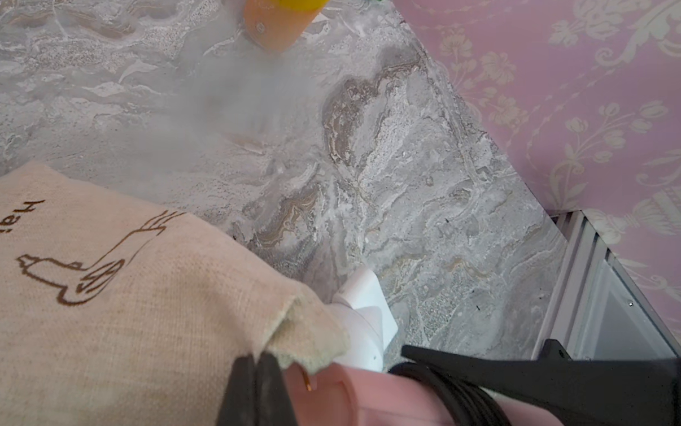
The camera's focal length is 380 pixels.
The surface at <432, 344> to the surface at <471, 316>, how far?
approximately 7.1 cm

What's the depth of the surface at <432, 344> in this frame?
approximately 44.6 cm

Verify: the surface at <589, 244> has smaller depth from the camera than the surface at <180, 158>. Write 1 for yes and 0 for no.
0

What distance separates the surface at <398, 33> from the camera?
approximately 51.9 cm

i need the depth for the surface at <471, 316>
approximately 49.0 cm

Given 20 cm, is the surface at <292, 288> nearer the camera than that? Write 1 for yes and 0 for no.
1

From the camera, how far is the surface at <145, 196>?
approximately 28.8 cm

